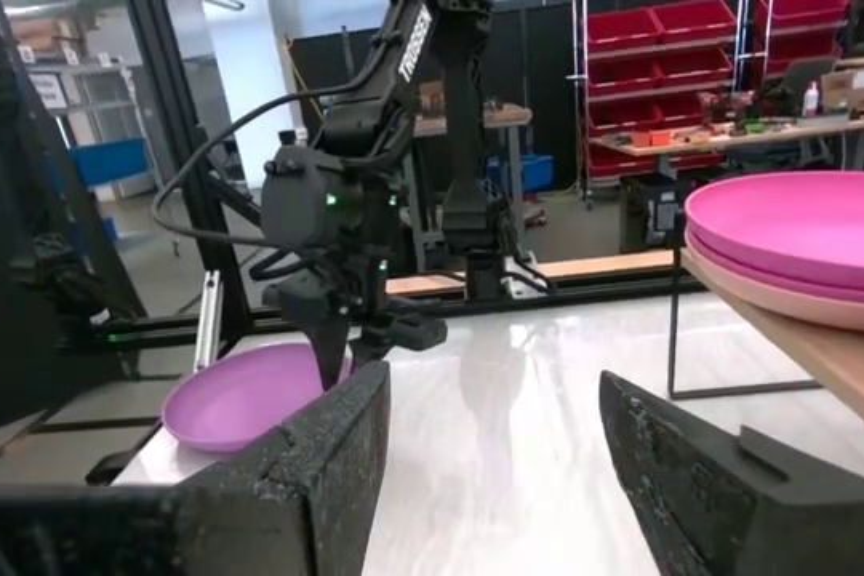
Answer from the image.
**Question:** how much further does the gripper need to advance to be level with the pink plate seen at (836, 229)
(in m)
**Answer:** Still 0.230 meters.

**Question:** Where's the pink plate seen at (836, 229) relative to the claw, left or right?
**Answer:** Right, no doubt.

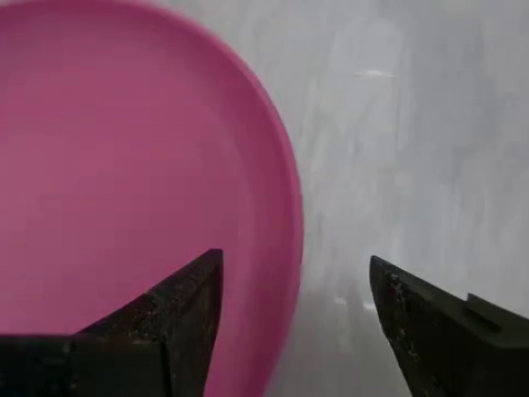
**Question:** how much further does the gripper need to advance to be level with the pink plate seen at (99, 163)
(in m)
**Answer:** Still 0.041 meters.

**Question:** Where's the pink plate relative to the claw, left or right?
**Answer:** Left, no doubt.

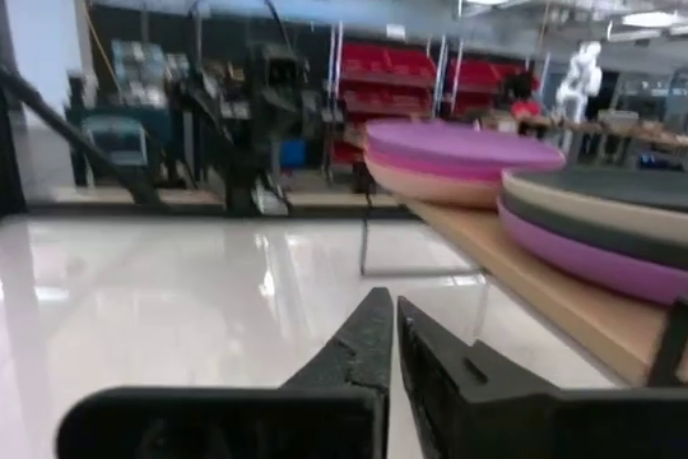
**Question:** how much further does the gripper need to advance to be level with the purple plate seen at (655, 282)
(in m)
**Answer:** Still 0.065 meters.

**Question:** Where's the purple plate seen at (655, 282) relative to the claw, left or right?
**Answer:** Right, no doubt.

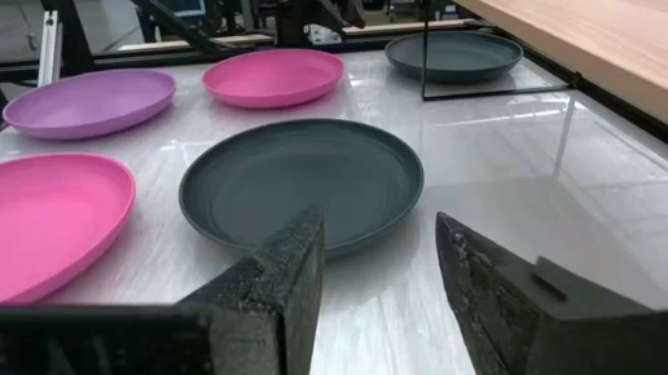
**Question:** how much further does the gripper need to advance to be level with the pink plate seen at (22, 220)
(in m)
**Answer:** Still 0.192 meters.

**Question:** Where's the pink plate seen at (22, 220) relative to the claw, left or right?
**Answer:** Left, no doubt.

